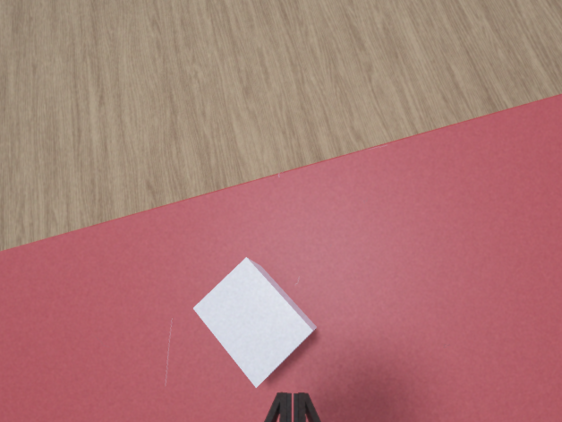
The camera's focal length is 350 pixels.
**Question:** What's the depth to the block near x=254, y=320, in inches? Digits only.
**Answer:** 8.5

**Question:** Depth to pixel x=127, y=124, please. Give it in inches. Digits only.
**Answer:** 43.7

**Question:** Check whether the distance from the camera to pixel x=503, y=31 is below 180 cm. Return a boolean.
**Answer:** True

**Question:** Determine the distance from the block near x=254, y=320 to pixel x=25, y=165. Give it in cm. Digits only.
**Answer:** 123.6

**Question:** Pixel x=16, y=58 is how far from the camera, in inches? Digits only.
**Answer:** 49.7

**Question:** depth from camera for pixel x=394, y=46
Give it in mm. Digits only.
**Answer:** 1041

